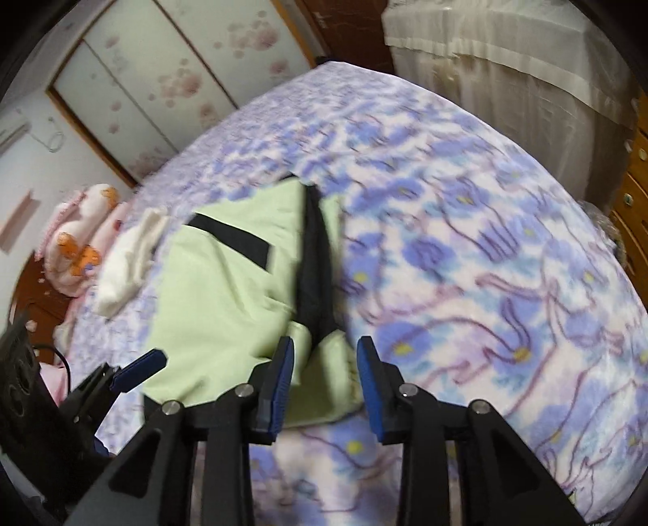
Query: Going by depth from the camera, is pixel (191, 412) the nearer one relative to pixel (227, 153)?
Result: yes
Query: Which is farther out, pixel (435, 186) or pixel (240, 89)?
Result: pixel (240, 89)
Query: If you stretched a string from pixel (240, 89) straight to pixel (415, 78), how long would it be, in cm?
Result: approx. 133.4 centimetres
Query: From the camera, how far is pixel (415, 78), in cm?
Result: approx. 103.4 centimetres
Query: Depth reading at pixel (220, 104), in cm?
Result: approx. 154.5 centimetres
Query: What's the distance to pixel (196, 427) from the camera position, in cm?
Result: approx. 6.1 centimetres
